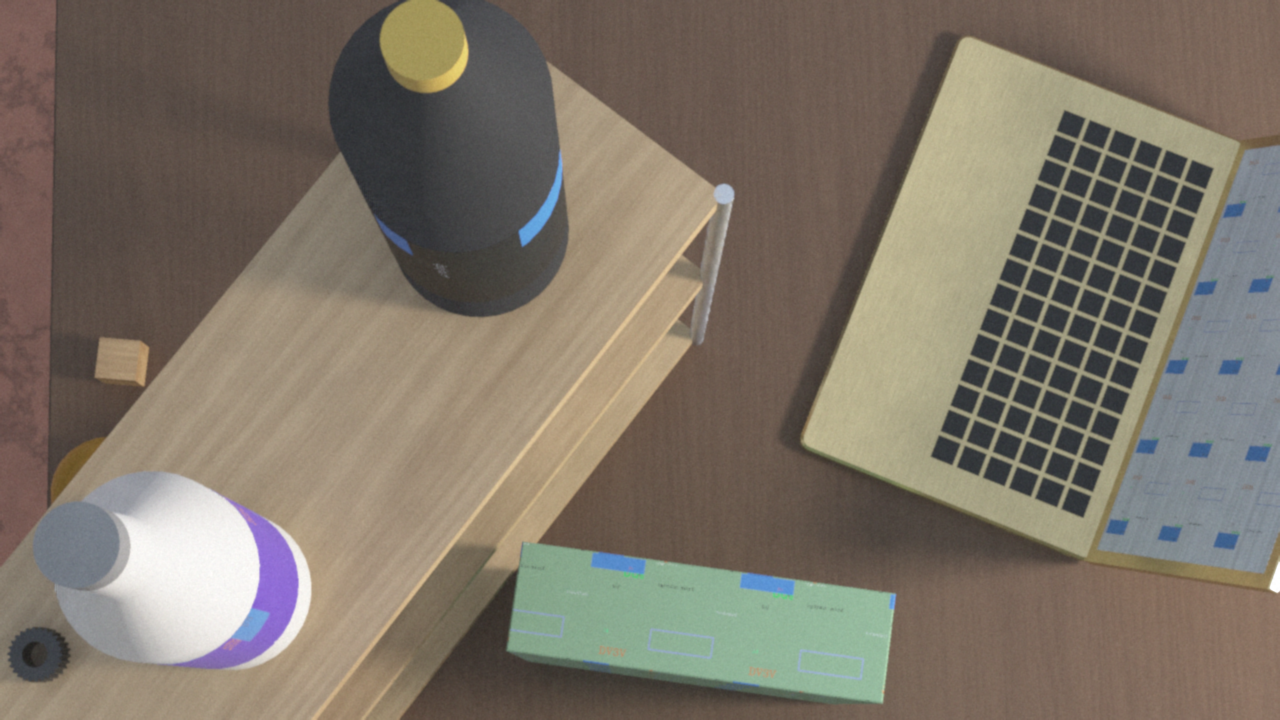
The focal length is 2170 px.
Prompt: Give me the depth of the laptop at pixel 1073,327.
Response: 1.49m.

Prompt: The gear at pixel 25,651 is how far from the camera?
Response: 1.03m.

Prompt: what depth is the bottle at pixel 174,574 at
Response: 0.82m.

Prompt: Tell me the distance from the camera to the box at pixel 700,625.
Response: 1.19m.

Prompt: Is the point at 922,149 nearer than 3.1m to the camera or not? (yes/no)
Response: Yes.

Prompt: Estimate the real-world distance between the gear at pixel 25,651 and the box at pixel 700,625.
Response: 0.36m.

